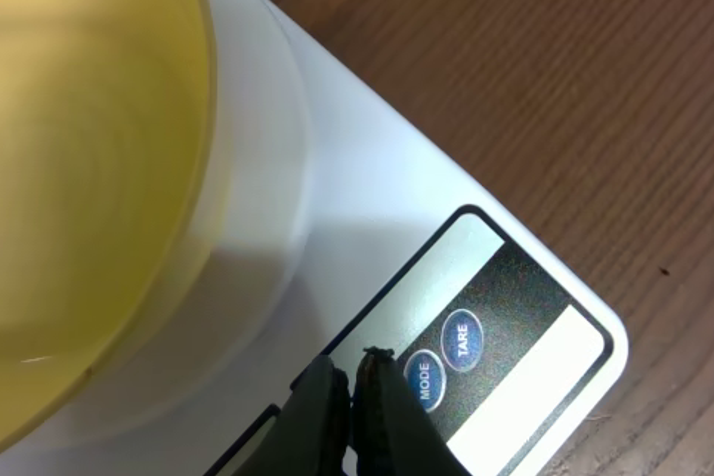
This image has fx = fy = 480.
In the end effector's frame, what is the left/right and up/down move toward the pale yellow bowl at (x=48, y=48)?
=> 75 mm left, 58 mm up.
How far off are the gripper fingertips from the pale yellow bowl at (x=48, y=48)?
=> 108 mm.
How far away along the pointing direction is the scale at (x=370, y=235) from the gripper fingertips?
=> 41 mm.
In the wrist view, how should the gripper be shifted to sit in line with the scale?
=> 5 mm right, 11 mm up.
